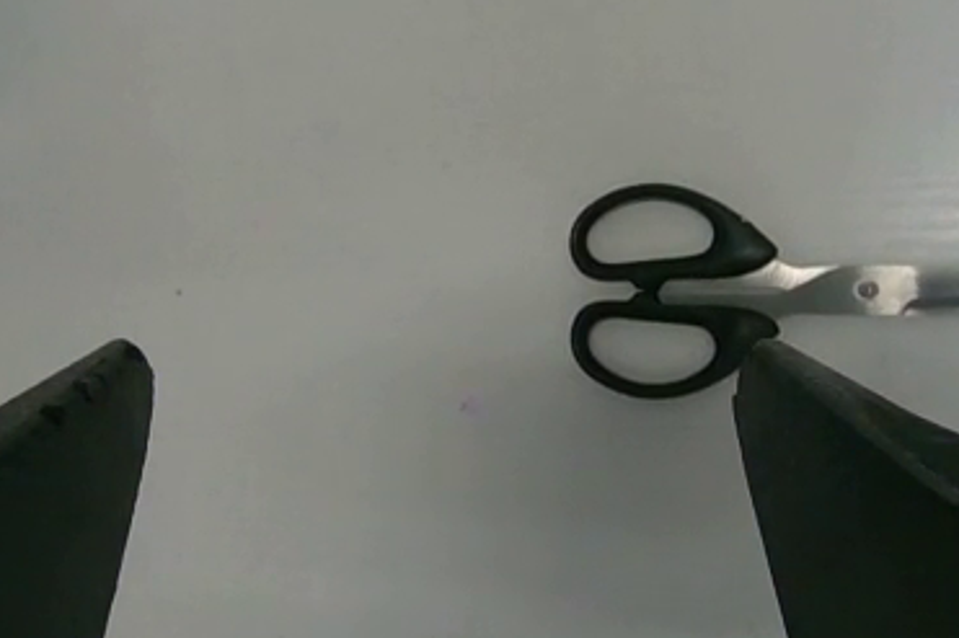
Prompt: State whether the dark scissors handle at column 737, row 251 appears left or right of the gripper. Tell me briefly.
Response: right

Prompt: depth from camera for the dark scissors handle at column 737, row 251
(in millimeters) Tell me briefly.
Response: I'd say 294 mm.

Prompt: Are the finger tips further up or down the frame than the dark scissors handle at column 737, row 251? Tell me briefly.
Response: The finger tips are further down in the frame.

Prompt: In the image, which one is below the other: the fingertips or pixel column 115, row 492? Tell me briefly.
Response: Pixel column 115, row 492 appears below the fingertips in the image.

